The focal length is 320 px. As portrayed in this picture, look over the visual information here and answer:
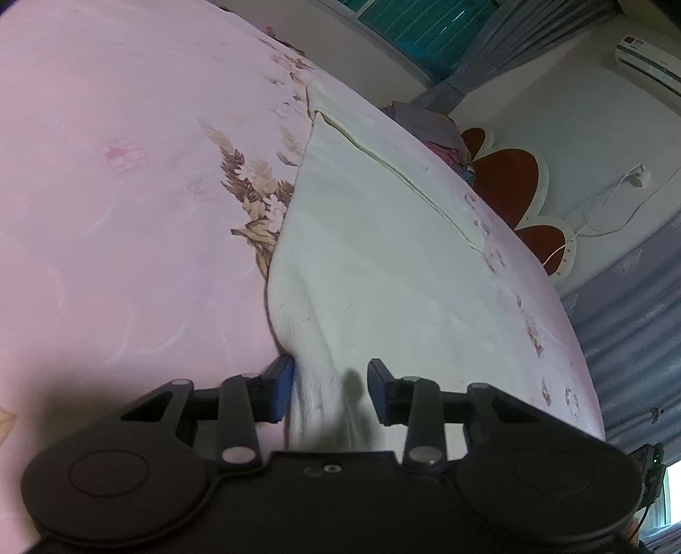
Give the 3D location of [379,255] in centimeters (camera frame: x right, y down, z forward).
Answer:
(3.6, -2.7, 25.1)

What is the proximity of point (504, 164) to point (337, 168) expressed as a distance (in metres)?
1.694

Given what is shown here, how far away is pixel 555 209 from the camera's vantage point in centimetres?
125.8

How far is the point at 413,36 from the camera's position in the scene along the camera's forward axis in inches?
58.70

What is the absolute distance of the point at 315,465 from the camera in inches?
2.29

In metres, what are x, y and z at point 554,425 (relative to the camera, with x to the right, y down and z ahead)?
(0.056, 0.035, 0.061)

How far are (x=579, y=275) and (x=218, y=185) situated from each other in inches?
56.86

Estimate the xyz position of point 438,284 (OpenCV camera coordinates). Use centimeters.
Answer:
(10.2, -0.5, 30.0)

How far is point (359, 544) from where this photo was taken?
0.037 metres

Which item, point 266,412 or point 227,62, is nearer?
point 266,412

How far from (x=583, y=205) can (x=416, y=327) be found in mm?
1501

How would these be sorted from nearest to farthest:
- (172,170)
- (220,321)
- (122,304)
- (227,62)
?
(122,304), (220,321), (172,170), (227,62)

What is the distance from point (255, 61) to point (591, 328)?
132.8 centimetres

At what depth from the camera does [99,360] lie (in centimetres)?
8.6

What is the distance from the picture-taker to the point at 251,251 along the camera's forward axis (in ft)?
0.538

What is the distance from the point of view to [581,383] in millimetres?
657

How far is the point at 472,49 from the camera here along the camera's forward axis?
4.710 ft

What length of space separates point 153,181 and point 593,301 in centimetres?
137.7

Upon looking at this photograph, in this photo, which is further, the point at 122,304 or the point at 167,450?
the point at 122,304

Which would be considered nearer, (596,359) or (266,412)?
(266,412)

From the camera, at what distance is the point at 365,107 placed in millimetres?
539

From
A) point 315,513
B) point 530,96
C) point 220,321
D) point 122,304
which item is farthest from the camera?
point 530,96

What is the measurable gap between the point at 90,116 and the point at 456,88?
2.191 meters
